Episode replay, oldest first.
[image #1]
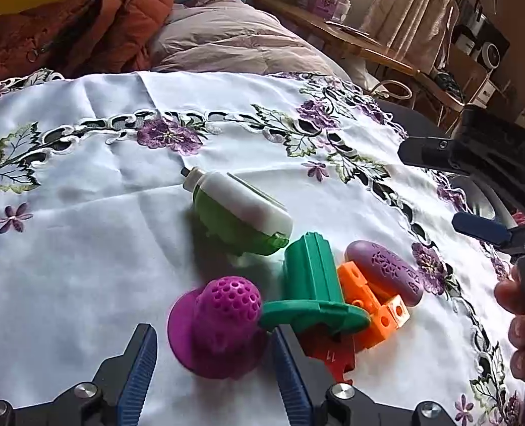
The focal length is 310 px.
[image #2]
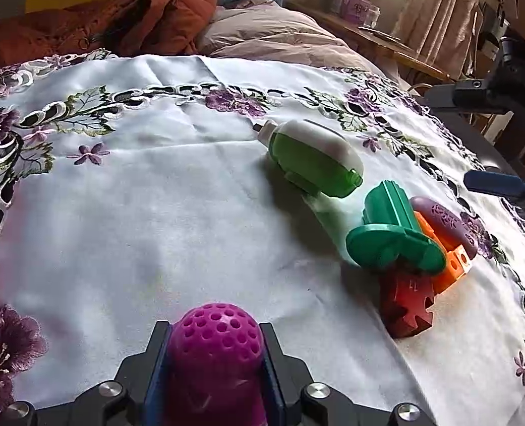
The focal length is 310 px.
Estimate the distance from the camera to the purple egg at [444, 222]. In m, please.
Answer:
0.209 m.
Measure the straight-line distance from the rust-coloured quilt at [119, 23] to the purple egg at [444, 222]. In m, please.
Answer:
0.606 m.
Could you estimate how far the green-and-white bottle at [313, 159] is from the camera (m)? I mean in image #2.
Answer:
0.184 m.
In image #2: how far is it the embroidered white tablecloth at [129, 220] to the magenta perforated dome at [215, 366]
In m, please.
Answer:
0.098 m.
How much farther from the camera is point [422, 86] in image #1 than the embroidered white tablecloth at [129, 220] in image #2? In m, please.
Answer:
1.318 m.
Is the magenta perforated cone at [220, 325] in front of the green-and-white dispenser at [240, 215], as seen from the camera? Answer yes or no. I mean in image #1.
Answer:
Yes.
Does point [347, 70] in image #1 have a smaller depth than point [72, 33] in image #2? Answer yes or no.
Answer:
No.
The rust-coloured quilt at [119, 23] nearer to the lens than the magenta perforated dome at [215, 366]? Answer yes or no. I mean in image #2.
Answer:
No.
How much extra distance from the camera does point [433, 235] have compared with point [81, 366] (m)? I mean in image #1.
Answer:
0.196 m.
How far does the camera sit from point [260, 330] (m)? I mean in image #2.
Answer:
0.105 m.
